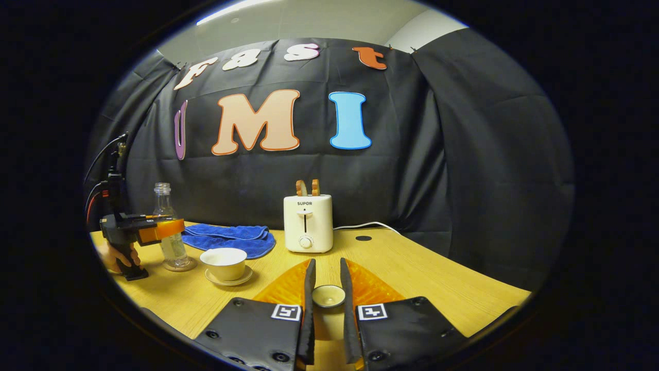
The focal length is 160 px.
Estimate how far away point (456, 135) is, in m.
0.504
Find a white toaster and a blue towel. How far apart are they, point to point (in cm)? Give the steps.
White toaster: pixel (307, 209), depth ≈ 42.0 cm
Blue towel: pixel (250, 238), depth ≈ 47.2 cm
Offset in the image plane ≈ 23.7 cm
Depth offset = 47.2 − 42.0 = 5.2 cm
Distance = √(offset in the image plane² + depth offset²) = √(23.7² + 5.2²) = 24.3 cm
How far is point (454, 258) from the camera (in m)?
0.490
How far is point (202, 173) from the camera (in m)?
0.590
